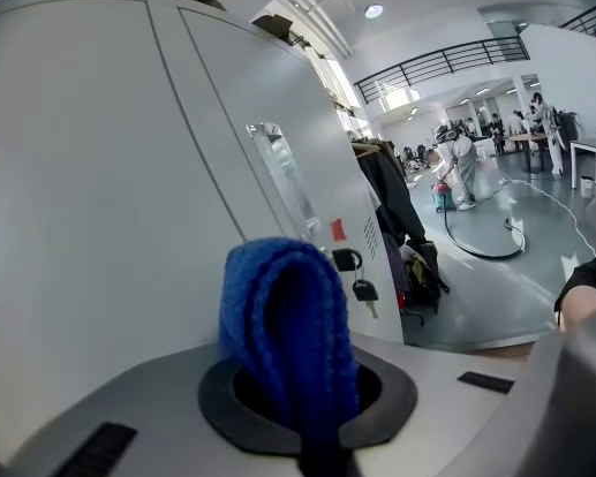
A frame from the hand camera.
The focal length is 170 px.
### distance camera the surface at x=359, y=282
About 15.9 cm

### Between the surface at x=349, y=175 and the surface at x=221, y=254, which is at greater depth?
The surface at x=349, y=175

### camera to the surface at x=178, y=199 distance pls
About 7.4 cm

